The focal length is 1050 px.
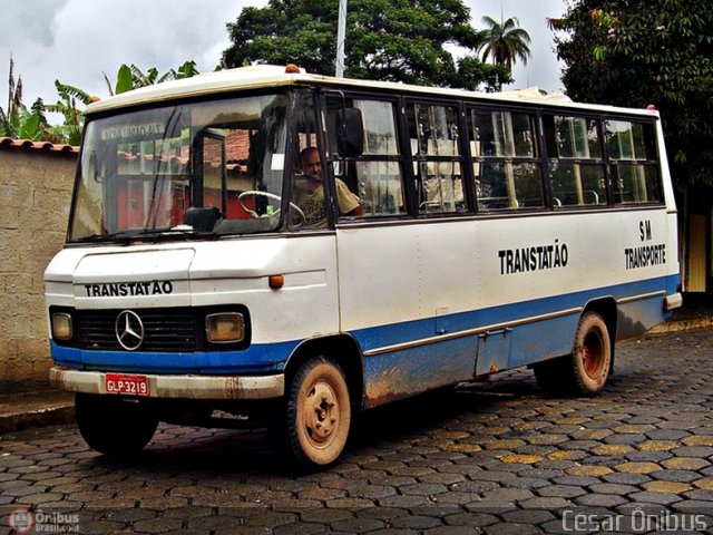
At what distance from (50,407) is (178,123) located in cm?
332

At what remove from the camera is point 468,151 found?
323 inches

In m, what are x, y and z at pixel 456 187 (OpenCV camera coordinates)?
(0.76, -0.61, 8.03)

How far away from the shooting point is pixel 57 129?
17.2 m

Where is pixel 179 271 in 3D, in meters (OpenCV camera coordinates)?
(-1.05, 0.02, 6.25)

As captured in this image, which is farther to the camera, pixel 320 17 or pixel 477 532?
pixel 320 17

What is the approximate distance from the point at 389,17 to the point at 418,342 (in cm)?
3512

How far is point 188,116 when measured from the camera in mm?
6863

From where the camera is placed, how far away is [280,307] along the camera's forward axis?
626cm

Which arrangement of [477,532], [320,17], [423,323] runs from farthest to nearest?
1. [320,17]
2. [423,323]
3. [477,532]

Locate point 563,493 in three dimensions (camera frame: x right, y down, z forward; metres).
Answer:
(1.16, 1.26, 5.88)

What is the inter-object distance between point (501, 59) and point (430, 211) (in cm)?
5571

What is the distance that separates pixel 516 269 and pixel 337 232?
2.32 m

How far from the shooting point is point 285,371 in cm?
637

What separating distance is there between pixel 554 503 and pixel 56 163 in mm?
6523

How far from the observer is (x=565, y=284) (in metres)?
9.23

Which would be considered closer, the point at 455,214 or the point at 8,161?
the point at 455,214

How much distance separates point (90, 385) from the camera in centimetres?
666

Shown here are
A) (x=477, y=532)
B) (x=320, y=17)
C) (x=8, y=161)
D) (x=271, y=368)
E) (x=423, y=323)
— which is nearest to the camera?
(x=477, y=532)

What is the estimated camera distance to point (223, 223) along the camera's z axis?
6.55 meters

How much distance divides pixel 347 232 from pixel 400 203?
703 millimetres

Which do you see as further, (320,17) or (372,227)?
(320,17)

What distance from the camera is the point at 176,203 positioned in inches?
269
